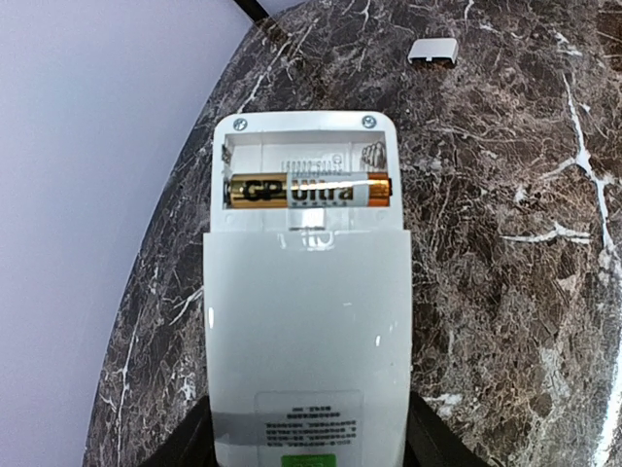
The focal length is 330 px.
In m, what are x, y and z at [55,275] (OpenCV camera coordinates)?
(-0.403, 0.067, 0.438)

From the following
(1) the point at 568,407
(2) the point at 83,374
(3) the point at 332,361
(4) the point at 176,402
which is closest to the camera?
(3) the point at 332,361

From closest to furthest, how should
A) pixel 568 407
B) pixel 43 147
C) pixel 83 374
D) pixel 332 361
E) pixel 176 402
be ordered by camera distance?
pixel 332 361
pixel 568 407
pixel 176 402
pixel 43 147
pixel 83 374

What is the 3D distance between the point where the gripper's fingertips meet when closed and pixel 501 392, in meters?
0.17

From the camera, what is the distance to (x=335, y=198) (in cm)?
8.7

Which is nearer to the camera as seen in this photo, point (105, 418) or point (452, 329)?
point (452, 329)

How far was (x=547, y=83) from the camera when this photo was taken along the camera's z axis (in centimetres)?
23.4

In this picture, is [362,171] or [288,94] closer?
[362,171]

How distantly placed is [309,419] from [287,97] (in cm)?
43.9

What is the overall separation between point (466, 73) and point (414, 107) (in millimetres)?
71

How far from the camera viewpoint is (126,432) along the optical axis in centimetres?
37.4

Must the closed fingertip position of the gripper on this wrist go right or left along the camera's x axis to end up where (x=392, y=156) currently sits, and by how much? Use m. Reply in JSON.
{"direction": "right", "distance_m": 0.022}

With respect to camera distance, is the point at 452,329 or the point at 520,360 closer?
the point at 520,360

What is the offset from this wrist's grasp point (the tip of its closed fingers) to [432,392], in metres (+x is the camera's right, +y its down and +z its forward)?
(0.090, 0.058, 0.115)

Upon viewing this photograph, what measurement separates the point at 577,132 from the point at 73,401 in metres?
0.79

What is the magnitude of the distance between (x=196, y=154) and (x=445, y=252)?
0.43 meters

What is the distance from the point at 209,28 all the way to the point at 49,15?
35.0 cm

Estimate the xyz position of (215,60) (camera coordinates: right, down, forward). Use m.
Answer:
(-0.191, -0.378, 0.643)

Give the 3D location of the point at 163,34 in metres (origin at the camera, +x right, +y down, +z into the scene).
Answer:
(-0.276, -0.396, 0.539)

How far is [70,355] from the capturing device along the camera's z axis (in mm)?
453

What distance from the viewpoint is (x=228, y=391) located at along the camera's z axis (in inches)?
3.13

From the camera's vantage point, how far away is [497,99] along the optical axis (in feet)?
0.86

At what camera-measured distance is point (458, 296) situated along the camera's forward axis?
225 mm

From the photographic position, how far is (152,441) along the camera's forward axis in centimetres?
34.0

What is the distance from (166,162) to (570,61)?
63.7 cm

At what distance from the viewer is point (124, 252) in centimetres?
53.3

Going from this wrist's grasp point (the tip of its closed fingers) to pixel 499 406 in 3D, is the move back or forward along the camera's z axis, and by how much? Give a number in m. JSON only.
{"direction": "forward", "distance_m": 0.085}
